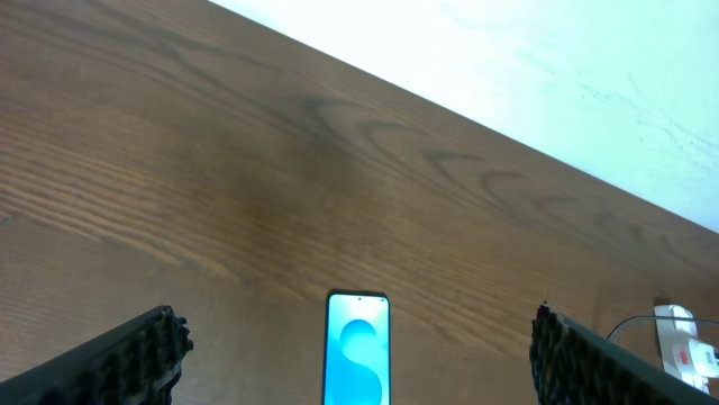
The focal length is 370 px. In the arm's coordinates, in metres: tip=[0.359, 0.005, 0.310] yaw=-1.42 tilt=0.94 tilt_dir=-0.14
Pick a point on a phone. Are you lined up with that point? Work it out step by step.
Phone: pixel (355, 381)
Where the gripper would land if it went straight down: (245, 357)
Error right in the image ≈ 0.114 m
Error up in the image ≈ -0.021 m
Image right, in the arm's axes = (cos(yaw), sin(yaw)) = (cos(-1.42), sin(-1.42)) = (0.150, -0.989)
Image up, in the arm's axes = (-sin(yaw), cos(yaw)) = (0.989, 0.150)
Move = error right × image right + error up × image up = 0.114 × (0.150, -0.989) + (-0.021) × (0.989, 0.150) = (-0.004, -0.116) m
Target = tip + move = (0.359, 0.005) + (-0.004, -0.116) = (0.355, -0.111) m
Length of the move = √((-0.004)² + (-0.116)²) = 0.116 m
Lined up (within 0.02 m)? 0.116 ≥ 0.02, so no
